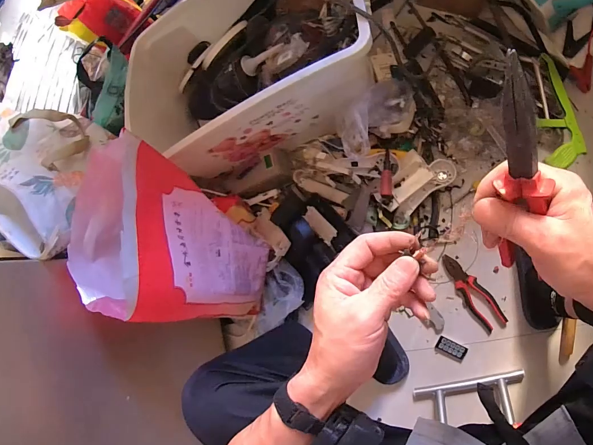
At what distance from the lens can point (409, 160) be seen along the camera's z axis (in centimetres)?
70.1

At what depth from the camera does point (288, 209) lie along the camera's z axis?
787 millimetres

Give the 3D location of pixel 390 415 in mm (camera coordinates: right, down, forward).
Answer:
(198, 463, 724)

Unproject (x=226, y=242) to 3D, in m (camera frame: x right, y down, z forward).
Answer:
(-0.129, 0.033, 0.624)

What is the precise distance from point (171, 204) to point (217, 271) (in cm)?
13.8

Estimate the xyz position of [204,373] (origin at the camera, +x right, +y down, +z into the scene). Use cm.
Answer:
(-12.8, 18.0, 40.0)

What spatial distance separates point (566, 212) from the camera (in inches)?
6.88

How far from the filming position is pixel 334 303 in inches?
10.19

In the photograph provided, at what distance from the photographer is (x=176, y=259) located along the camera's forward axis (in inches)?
20.02

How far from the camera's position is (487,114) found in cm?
63.6

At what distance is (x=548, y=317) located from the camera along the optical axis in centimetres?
57.0

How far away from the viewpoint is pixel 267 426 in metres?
0.28

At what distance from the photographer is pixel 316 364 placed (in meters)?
0.26

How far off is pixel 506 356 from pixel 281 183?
65.8 centimetres
